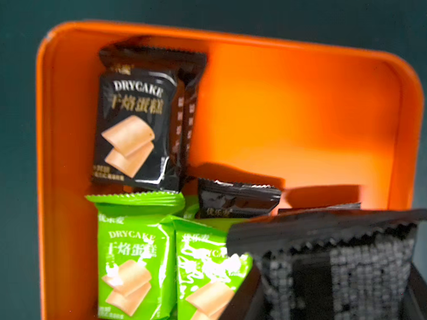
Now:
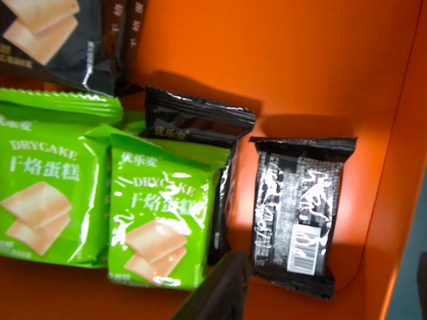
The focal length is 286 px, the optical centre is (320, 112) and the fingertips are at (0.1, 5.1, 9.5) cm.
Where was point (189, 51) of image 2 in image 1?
[227, 146]
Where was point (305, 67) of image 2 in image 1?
[315, 149]
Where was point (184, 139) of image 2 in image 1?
[228, 216]
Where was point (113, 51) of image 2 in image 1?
[175, 158]
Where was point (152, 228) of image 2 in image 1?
[208, 288]
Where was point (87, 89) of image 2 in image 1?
[160, 189]
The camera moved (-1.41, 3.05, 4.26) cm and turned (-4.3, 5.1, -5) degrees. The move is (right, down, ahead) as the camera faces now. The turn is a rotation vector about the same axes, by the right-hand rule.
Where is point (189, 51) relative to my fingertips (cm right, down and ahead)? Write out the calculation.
In image 1: (227, 146)
Lens distortion: small, but non-square pixels can throw off triangulation
Depth ≈ 14.9 cm
Right of the camera ≈ -6.8 cm
Down from the camera ≈ -3.0 cm
From the fingertips = (right, down, depth) - fingertips = (-6.8, -3.0, 14.9) - (0.1, 5.1, 9.5) = (-6.9, -8.1, 5.4) cm
Between the fingers? no
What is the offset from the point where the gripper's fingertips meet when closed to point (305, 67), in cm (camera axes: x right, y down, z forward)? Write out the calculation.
In image 1: (315, 149)
Lens distortion: small, but non-square pixels can throw off triangulation
Depth ≈ 15.2 cm
Right of the camera ≈ -0.8 cm
Down from the camera ≈ -2.2 cm
From the fingertips = (right, down, depth) - fingertips = (-0.8, -2.2, 15.2) - (0.1, 5.1, 9.5) = (-0.9, -7.3, 5.7) cm
Between the fingers? no
